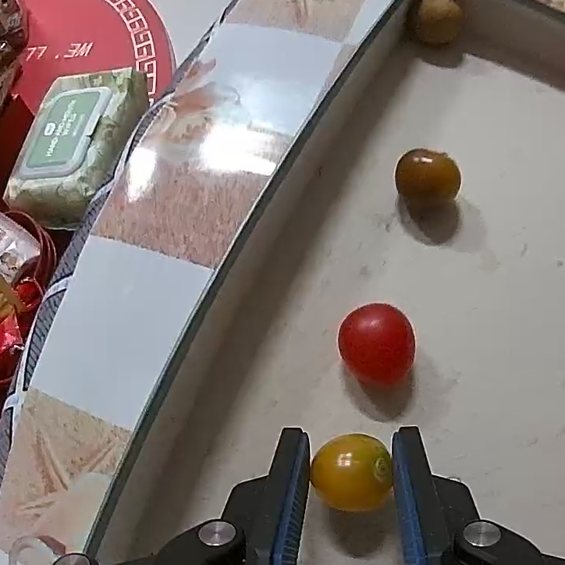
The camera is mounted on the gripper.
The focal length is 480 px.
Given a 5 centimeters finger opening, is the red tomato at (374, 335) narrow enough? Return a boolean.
true
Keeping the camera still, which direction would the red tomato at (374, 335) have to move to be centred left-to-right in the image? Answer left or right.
left
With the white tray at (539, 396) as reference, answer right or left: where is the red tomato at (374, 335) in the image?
left
